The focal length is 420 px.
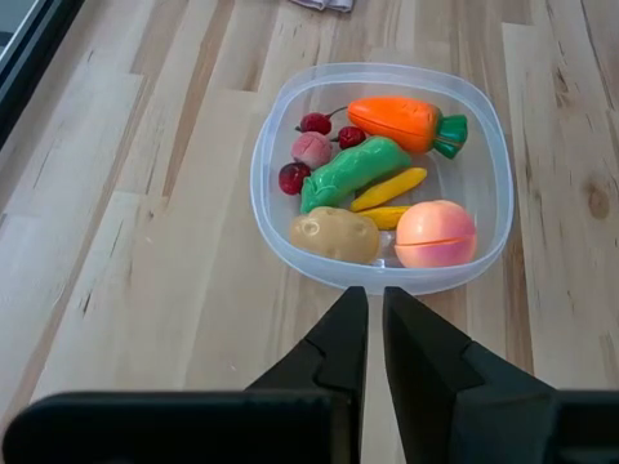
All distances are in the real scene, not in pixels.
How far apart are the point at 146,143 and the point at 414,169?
21.4 centimetres

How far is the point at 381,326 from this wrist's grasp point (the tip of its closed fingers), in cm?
18.0

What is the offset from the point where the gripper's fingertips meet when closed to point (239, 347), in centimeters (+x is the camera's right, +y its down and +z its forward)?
(-6.4, 5.5, 16.7)

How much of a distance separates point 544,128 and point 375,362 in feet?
0.84

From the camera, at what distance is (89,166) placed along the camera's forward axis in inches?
13.30

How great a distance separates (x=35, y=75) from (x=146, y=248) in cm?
19.8

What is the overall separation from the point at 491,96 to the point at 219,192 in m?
0.26

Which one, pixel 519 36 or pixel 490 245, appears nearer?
pixel 490 245

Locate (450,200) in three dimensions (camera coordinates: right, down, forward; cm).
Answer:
(11.1, -2.5, 32.1)

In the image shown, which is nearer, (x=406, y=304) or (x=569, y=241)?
(x=406, y=304)

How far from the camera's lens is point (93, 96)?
1.215 feet

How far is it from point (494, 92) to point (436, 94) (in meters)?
0.06

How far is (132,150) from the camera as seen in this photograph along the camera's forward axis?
0.34 metres

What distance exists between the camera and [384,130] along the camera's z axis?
1.007ft

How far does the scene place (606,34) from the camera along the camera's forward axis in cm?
40.6

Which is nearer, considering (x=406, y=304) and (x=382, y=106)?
(x=406, y=304)

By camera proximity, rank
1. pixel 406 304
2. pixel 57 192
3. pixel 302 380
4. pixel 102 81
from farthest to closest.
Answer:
1. pixel 102 81
2. pixel 57 192
3. pixel 406 304
4. pixel 302 380

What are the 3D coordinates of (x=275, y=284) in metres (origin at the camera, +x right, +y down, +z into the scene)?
(-0.023, 0.036, 0.294)

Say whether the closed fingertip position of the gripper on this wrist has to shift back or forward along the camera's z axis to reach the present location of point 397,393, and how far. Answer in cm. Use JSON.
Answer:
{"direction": "back", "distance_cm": 2.1}

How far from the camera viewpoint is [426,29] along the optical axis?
408 millimetres

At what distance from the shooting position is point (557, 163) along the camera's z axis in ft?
1.10

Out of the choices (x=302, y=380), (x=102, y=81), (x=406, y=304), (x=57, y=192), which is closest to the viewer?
(x=302, y=380)

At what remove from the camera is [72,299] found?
0.29 m

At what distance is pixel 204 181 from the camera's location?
1.088 ft

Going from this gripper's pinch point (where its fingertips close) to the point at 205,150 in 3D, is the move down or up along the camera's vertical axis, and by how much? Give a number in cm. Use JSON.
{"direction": "up", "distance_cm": 8.6}

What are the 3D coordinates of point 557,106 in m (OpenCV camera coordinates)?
(0.228, -0.115, 0.364)

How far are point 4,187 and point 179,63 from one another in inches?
6.79
